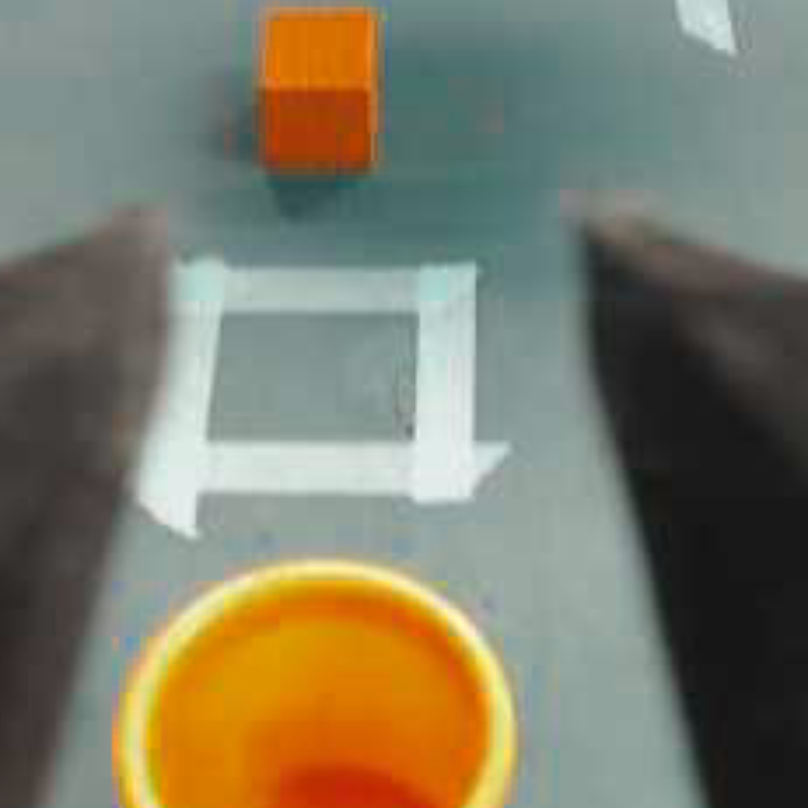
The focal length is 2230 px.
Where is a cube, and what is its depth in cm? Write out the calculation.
Pixel: (320, 85)
Edge pixels: (320, 8), (320, 176)
Size in the image = 176 - 8 = 168 px
Actual size: about 3.7 cm
Distance = focal length * actual size / size in the image = 2230 * 3.7 / 168 = 49.1 cm
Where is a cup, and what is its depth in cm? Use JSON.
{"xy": [313, 792], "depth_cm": 37.8}
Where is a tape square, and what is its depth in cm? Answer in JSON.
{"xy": [313, 390], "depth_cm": 44.9}
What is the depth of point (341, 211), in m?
0.483
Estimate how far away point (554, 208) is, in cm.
48.1
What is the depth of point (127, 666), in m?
0.408
